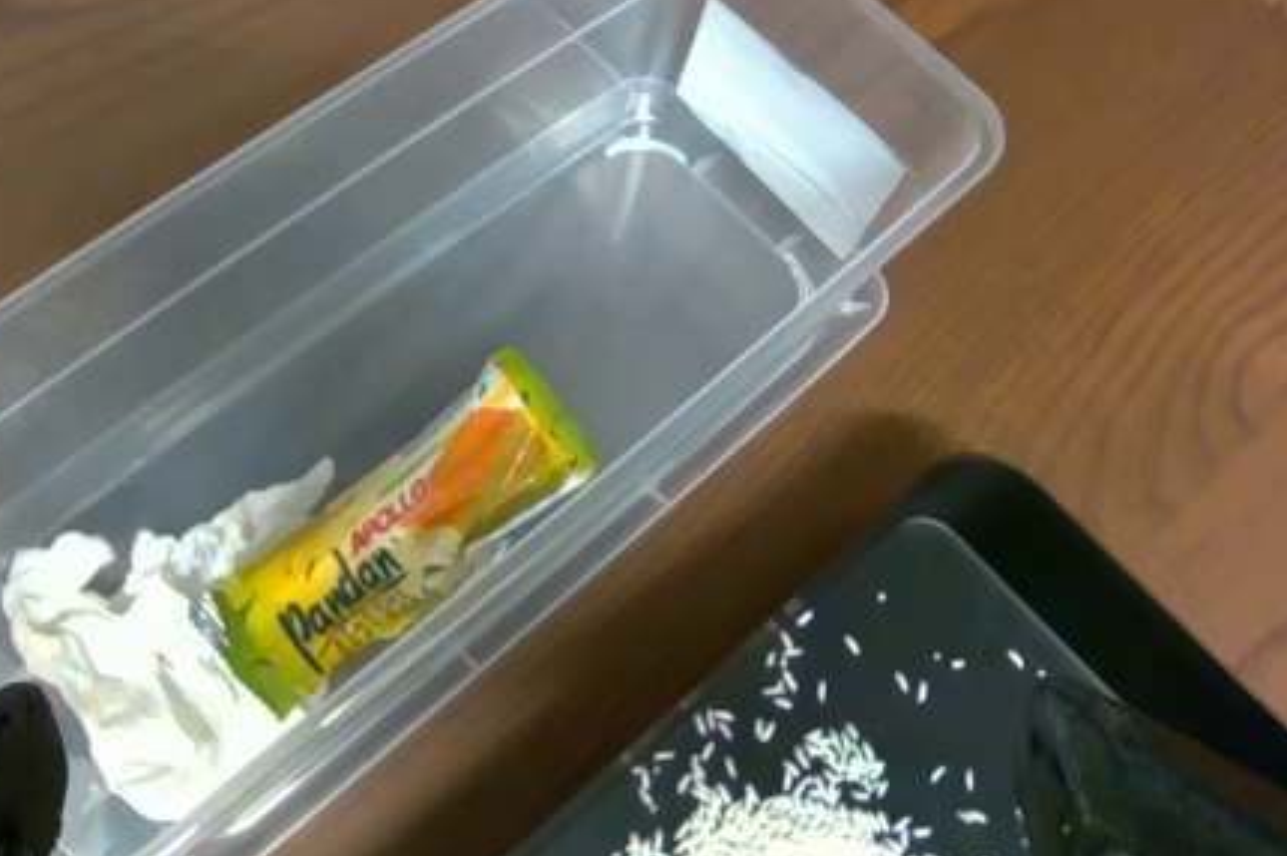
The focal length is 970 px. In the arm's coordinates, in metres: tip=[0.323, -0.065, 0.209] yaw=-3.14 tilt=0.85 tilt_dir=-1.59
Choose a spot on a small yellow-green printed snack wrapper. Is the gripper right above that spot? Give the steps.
Small yellow-green printed snack wrapper: pixel (360, 573)
Going straight down, the gripper lands at: (502, 827)
Offset right in the image ≈ -0.045 m
Offset up in the image ≈ 0.072 m
Image right, in the arm's axes = (cos(yaw), sin(yaw)) = (cos(-3.14), sin(-3.14)) = (-1.000, -0.002)
Image up, in the arm's axes = (-sin(yaw), cos(yaw)) = (0.002, -1.000)
Move = offset right × image right + offset up × image up = -0.045 × (-1.000, -0.002) + 0.072 × (0.002, -1.000) = (0.045, -0.072) m
Target = tip + move = (0.323, -0.065) + (0.045, -0.072) = (0.368, -0.137) m
Distance to move = √(0.045² + (-0.072)²) = 0.085 m
Lined up (within 0.02 m)? 0.085 ≥ 0.02, so no
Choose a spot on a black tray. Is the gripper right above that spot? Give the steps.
Black tray: pixel (980, 582)
Going straight down, the gripper lands at: (502, 827)
Offset right in the image ≈ 0.159 m
Offset up in the image ≈ 0.078 m
Image right, in the arm's axes = (cos(yaw), sin(yaw)) = (cos(-3.14), sin(-3.14)) = (-1.000, -0.002)
Image up, in the arm's axes = (-sin(yaw), cos(yaw)) = (0.002, -1.000)
Move = offset right × image right + offset up × image up = 0.159 × (-1.000, -0.002) + 0.078 × (0.002, -1.000) = (-0.159, -0.078) m
Target = tip + move = (0.323, -0.065) + (-0.159, -0.078) = (0.164, -0.143) m
Distance to move = √((-0.159)² + (-0.078)²) = 0.177 m
Lined up (within 0.02 m)? 0.177 ≥ 0.02, so no
